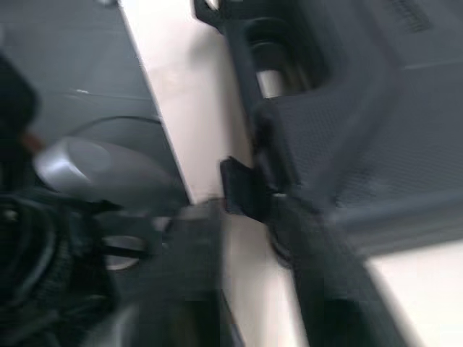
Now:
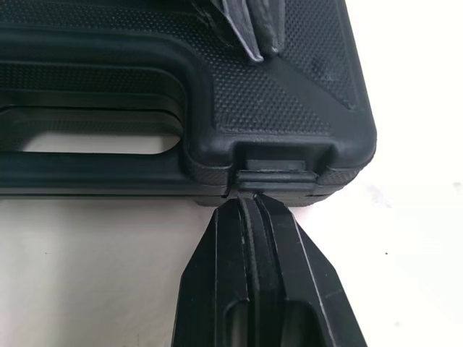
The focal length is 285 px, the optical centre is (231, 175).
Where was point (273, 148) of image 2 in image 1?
moved
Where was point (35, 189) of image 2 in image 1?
moved
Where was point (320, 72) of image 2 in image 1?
moved
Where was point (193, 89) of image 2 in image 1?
moved
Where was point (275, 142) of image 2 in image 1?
moved
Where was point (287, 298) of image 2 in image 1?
on the gripper
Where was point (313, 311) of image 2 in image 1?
on the gripper
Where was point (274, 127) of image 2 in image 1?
moved
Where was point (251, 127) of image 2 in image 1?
moved
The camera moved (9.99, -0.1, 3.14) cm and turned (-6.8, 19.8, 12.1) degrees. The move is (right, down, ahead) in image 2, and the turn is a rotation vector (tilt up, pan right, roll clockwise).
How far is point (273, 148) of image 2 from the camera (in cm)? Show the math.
In image 1: it moved, so can't triangulate
Depth by eye: about 8.4 cm
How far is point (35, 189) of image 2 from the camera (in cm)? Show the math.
In image 1: it moved, so can't triangulate
Depth by eye: about 8.9 cm
